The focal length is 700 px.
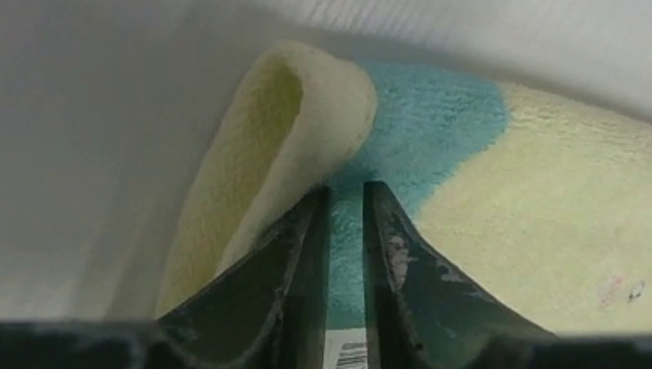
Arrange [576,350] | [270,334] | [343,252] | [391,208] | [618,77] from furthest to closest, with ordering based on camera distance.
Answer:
[618,77], [343,252], [391,208], [270,334], [576,350]

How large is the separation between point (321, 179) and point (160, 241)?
3.2 cm

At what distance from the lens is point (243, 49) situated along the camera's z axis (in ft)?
0.40

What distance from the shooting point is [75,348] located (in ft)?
0.11

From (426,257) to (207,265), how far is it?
51mm

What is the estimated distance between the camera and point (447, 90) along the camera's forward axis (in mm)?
146

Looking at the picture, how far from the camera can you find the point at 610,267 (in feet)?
0.74

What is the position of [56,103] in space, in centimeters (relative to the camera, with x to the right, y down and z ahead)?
(-4.2, -1.3, 10.9)

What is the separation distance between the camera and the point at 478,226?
17.8cm

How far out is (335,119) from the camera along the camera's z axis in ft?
0.42

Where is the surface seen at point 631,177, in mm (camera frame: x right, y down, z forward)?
(89, -2, 202)

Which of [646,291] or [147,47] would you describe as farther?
[646,291]

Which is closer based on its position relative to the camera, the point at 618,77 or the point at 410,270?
the point at 410,270

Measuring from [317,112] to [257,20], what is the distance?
0.063ft

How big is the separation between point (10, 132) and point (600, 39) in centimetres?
13.6

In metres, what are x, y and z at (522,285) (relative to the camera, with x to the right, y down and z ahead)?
(0.056, 0.028, 0.202)

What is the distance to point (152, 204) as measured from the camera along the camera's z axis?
128 millimetres

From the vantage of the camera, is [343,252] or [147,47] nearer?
[147,47]

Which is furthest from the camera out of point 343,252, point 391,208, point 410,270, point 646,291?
point 646,291

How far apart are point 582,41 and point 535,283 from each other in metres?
0.07

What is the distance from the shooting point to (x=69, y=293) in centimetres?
13.0

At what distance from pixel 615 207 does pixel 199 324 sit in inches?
6.40

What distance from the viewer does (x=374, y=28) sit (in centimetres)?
13.4
